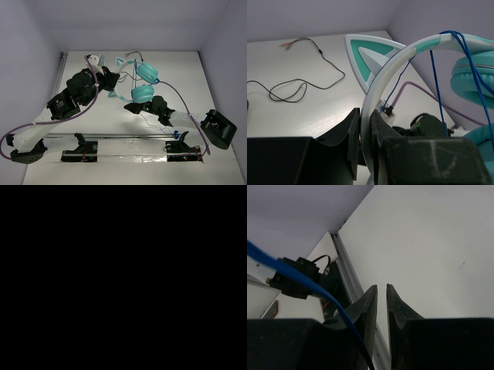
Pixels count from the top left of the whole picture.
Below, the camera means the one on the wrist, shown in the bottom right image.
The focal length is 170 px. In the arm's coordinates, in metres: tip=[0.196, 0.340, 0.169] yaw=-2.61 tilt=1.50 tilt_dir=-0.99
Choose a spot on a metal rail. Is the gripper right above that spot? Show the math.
Metal rail: at (347, 275)
Going straight down, the gripper lands at: (450, 325)
Offset right in the picture: about -0.249 m
Offset up in the picture: about 0.180 m
Picture right, in the arm's axes = (cos(yaw), sin(yaw)) = (cos(-2.61), sin(-2.61)) = (-0.862, -0.507)
Picture up, in the arm's axes = (-sin(yaw), cos(yaw)) = (0.507, -0.862)
Move = offset right * picture right + offset up * picture up = -0.249 * (-0.862, -0.507) + 0.180 * (0.507, -0.862) = (0.306, -0.029) m
Target = tip + move = (0.196, 0.340) + (0.306, -0.029) = (0.502, 0.311) m
Length of the move = sqrt(0.306^2 + (-0.029)^2) = 0.307 m
Lined up (within 0.02 m)? 0.307 >= 0.02, so no
